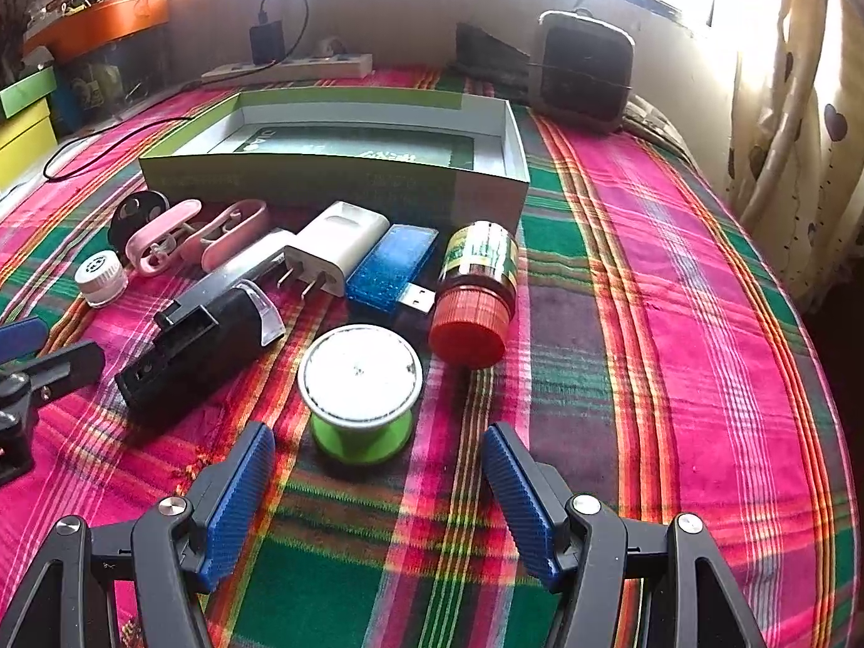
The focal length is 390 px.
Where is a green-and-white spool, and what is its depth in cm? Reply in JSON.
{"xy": [358, 375], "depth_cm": 10.3}
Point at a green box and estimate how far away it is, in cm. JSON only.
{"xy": [431, 151], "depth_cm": 25.7}
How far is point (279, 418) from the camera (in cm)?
12.8
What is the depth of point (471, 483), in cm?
11.3
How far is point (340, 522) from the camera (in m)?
0.105
